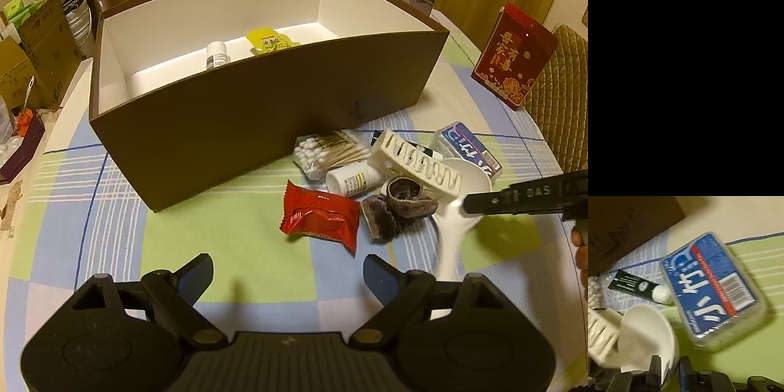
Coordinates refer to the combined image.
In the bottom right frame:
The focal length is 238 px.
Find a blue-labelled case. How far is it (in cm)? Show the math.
Position in the image: (711, 292)
Edges: (679, 311), (747, 271)
Size in the image = sqrt((747 - 679)^2 + (311 - 271)^2) = 79 px
True size ≈ 5.6 cm
Depth = focal length * true size / size in the image = 238 * 5.6 / 79 = 16.9 cm
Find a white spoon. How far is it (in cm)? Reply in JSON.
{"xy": [645, 335], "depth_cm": 14.5}
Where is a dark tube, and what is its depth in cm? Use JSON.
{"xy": [636, 283], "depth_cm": 22.2}
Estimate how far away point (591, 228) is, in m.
0.215
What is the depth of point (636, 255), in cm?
25.4
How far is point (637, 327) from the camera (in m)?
0.147
